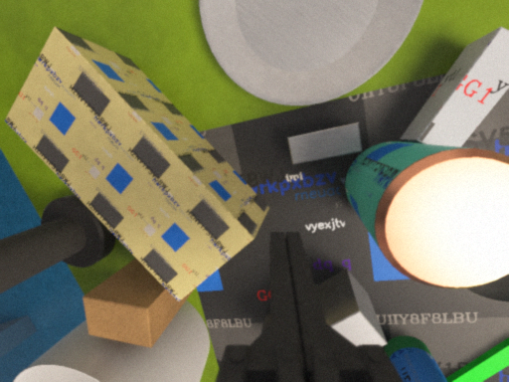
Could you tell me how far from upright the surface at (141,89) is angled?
0 deg
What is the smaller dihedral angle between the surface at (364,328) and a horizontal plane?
1 deg
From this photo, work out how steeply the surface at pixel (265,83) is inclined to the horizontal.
21 deg
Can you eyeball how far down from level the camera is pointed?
72 deg
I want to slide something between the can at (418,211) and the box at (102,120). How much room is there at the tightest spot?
3 inches
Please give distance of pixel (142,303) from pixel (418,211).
8 inches
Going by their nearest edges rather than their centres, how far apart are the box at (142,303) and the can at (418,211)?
7 inches
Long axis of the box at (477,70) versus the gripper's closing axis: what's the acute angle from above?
62 deg
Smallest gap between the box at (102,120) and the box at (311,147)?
2 inches
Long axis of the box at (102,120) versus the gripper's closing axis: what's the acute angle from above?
46 deg
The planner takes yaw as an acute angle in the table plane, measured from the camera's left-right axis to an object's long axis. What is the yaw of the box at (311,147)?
12 deg
